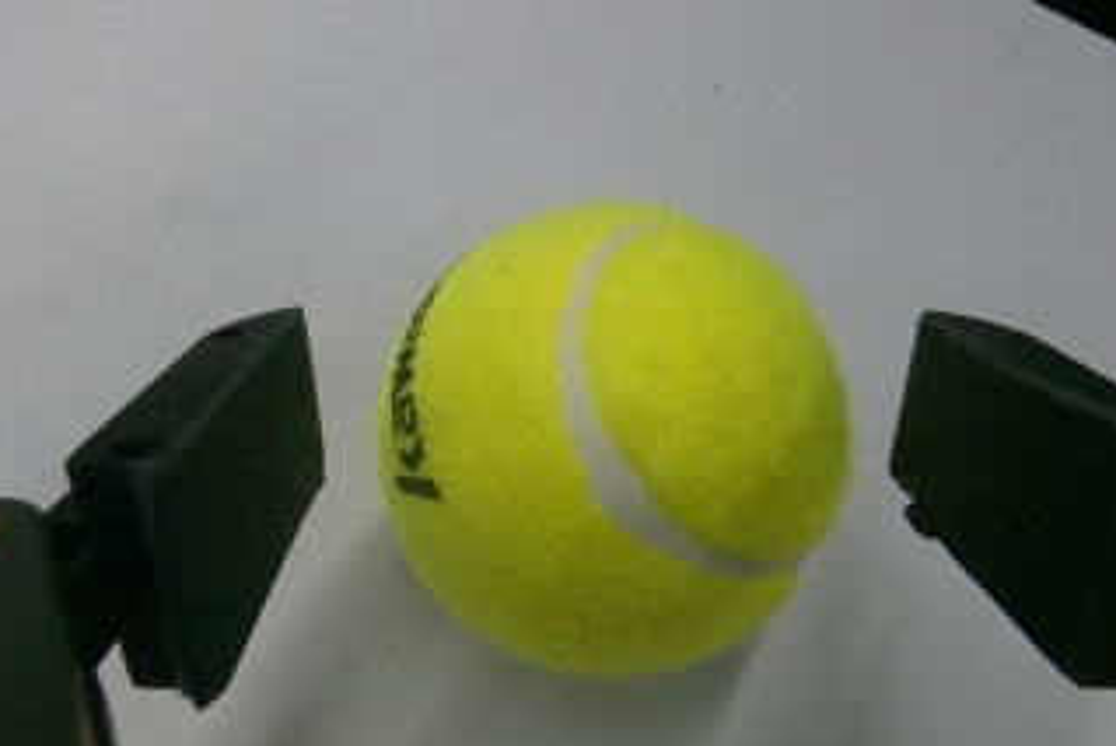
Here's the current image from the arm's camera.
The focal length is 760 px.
Set the gripper width for the tennis ball: how wide is it? No need to be exact.
Answer: Approx. 6 centimeters.
